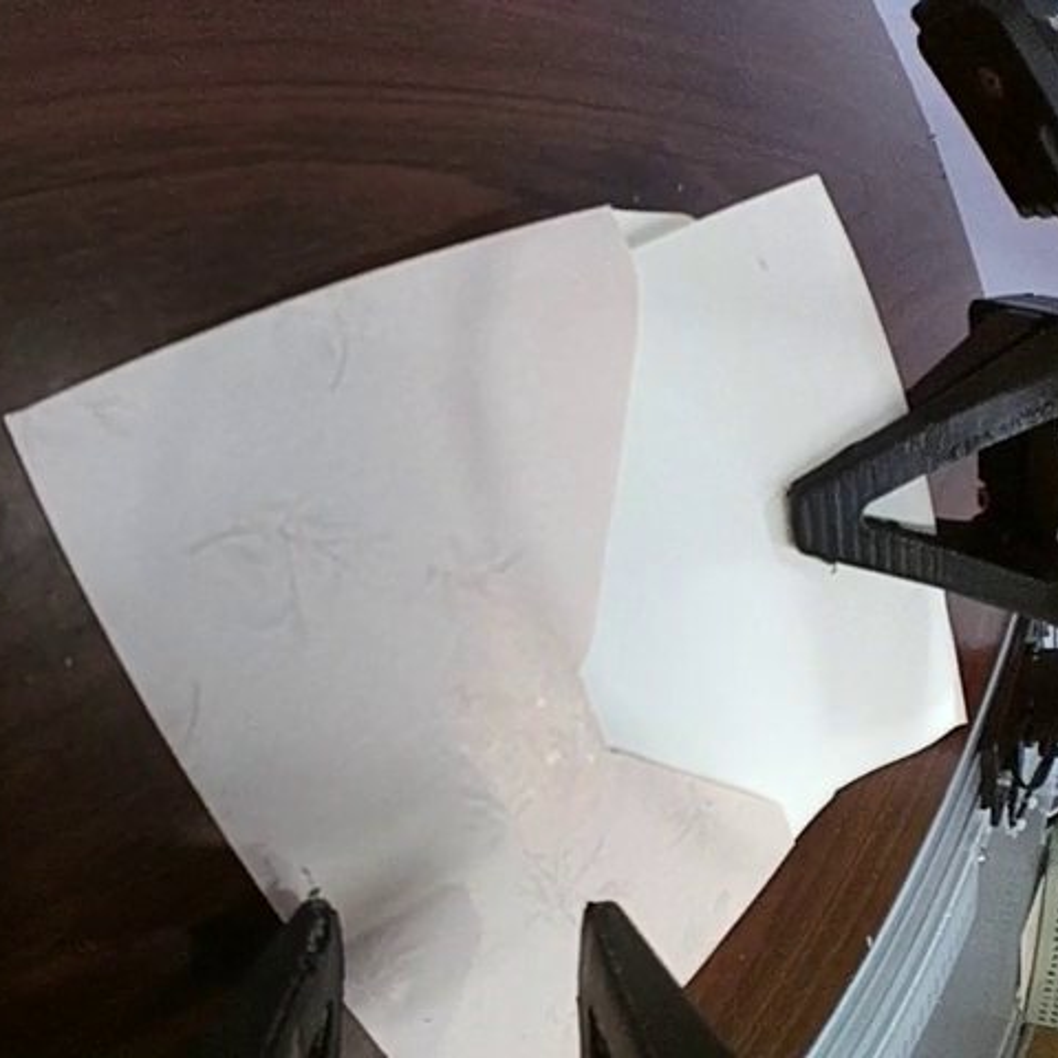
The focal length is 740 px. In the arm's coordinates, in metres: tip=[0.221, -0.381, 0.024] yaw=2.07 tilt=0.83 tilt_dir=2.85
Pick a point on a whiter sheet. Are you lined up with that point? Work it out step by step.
Whiter sheet: pixel (774, 673)
Spot straight below the gripper: (398, 905)
Gap right in the image ≈ 0.092 m
Gap up in the image ≈ 0.034 m
Image right, in the arm's axes = (cos(yaw), sin(yaw)) = (cos(2.07), sin(2.07)) = (-0.479, 0.878)
Image up, in the arm's axes = (-sin(yaw), cos(yaw)) = (-0.878, -0.479)
Move = gap right × image right + gap up × image up = 0.092 × (-0.479, 0.878) + 0.034 × (-0.878, -0.479) = (-0.074, 0.064) m
Goal = tip + move = (0.221, -0.381) + (-0.074, 0.064) = (0.147, -0.317) m
Length of the move = √((-0.074)² + 0.064²) = 0.098 m
Lined up (within 0.02 m)? 0.098 ≥ 0.02, so no
